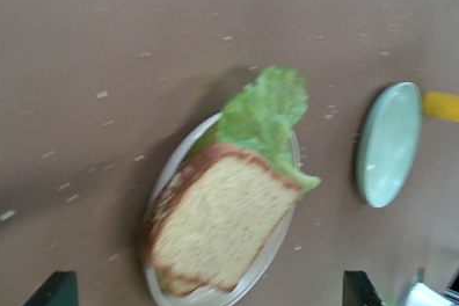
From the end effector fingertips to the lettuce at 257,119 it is 201 mm.
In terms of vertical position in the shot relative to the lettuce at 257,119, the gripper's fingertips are further down.
